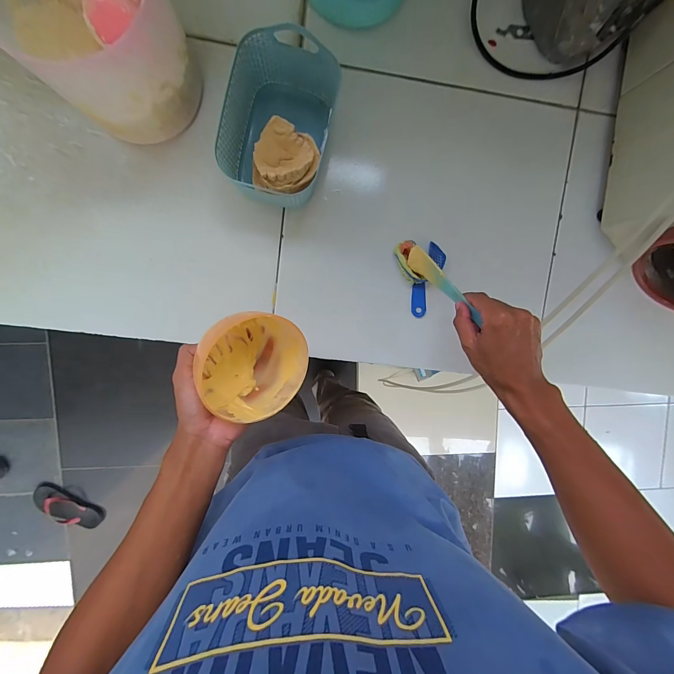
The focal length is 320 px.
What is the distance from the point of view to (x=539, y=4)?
1.379 feet

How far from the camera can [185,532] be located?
1.040 ft

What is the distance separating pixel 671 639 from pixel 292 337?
1.249ft

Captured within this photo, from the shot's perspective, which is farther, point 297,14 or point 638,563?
point 297,14

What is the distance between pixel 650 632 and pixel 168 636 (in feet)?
1.09

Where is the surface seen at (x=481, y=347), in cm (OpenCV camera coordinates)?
(16.1, 1.2, 35.9)

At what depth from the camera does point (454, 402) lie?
1.38m

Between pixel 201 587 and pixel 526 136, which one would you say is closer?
pixel 201 587

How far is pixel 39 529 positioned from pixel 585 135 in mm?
2131

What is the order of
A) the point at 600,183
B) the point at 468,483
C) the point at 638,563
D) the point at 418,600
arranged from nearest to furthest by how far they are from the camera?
the point at 418,600
the point at 638,563
the point at 600,183
the point at 468,483

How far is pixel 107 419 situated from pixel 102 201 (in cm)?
126.7

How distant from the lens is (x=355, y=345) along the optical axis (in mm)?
475

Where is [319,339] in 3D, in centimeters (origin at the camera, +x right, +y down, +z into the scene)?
(-2.5, 0.4, 47.0)

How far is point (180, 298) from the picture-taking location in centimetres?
44.4

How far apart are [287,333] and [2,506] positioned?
5.717 feet

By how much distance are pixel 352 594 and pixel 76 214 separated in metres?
0.53

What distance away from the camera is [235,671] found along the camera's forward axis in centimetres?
17.0

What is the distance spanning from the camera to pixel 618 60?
0.46 meters

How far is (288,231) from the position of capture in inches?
17.72

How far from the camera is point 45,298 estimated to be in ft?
1.39

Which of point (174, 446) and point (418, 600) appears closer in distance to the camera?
point (418, 600)

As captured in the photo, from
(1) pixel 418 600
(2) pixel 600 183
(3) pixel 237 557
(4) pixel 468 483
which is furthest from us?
(4) pixel 468 483

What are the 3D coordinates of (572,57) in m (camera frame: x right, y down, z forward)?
(0.322, -0.382, 0.440)
